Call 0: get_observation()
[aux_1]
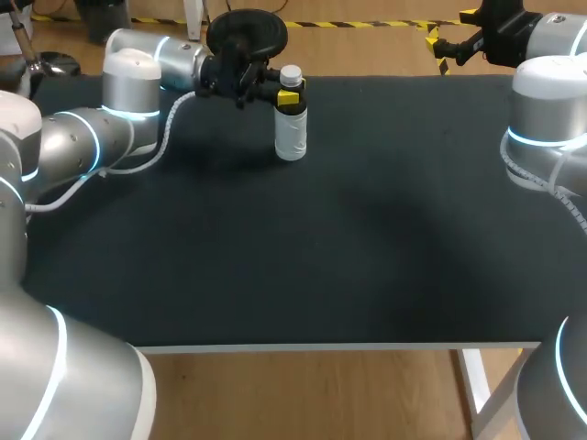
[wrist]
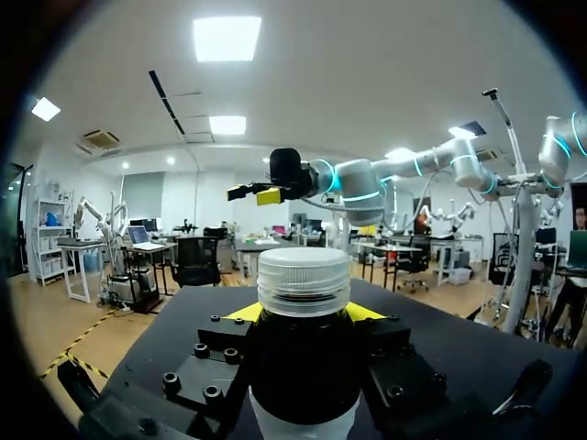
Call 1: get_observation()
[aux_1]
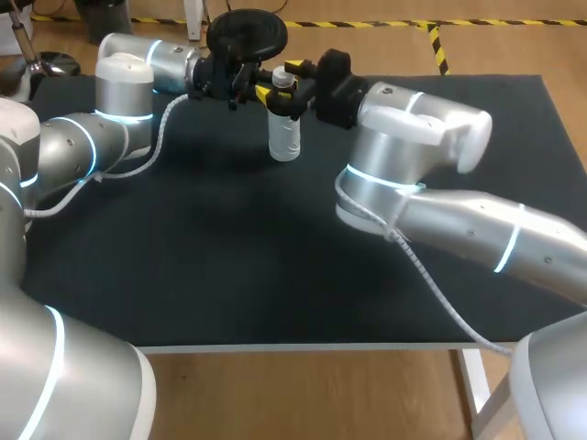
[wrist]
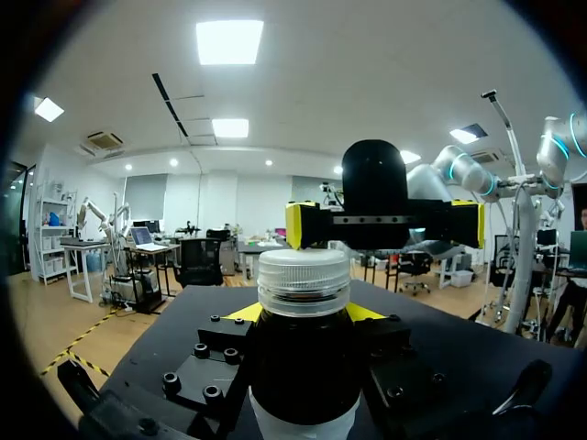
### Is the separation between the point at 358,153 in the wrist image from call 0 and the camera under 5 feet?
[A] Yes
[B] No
B

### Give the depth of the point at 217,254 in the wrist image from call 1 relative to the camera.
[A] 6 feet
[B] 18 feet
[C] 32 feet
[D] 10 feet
A

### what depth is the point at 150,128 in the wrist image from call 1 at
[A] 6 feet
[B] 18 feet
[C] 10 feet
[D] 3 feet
A

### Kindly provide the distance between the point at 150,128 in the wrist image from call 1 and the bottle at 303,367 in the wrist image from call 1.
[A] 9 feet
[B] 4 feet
A

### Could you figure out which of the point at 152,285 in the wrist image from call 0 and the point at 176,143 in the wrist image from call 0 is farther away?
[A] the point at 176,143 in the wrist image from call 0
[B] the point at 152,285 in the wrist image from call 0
A

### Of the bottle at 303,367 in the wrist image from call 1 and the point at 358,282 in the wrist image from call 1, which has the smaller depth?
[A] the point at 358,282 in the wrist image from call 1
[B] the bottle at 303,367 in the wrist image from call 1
B

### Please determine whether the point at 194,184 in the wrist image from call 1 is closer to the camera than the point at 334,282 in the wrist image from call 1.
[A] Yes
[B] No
B

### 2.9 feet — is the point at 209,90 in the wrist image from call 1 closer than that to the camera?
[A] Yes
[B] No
B

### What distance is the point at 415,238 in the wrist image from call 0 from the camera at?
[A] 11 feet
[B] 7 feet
A

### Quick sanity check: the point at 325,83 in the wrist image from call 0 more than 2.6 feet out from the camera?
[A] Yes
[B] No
A

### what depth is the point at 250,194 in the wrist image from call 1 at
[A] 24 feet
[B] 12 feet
B

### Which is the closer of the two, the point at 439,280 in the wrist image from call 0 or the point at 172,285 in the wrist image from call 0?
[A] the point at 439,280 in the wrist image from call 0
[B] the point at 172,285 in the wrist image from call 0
B

